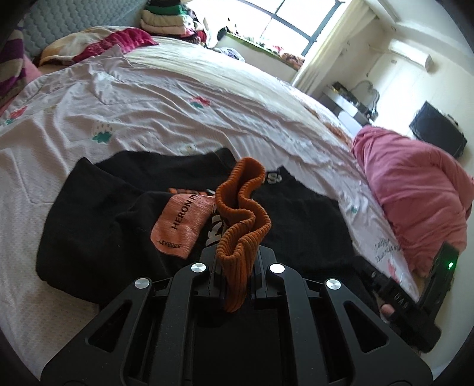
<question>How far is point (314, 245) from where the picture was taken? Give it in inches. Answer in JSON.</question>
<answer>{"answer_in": 10.5}</answer>
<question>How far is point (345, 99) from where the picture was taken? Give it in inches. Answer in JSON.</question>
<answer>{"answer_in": 87.1}</answer>
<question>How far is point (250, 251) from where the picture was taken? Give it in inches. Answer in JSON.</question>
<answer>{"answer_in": 3.2}</answer>
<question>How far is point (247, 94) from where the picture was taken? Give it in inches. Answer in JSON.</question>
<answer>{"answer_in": 25.8}</answer>
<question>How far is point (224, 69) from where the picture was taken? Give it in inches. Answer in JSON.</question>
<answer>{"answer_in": 33.1}</answer>
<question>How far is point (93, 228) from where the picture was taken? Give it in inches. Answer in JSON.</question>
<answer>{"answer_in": 5.0}</answer>
